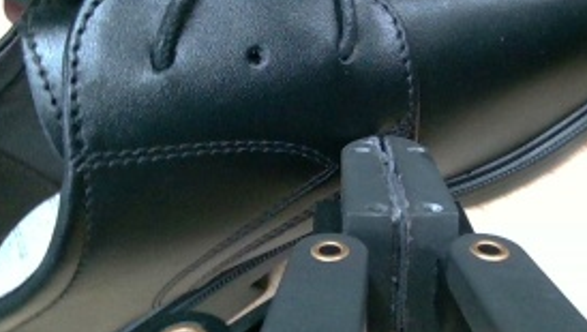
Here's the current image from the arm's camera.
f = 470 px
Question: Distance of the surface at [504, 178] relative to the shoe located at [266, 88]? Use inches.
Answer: 3.6

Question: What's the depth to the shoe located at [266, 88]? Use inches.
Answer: 3.6

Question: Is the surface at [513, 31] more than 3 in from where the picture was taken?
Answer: Yep.

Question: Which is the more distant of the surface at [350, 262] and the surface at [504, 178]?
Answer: surface at [504, 178]

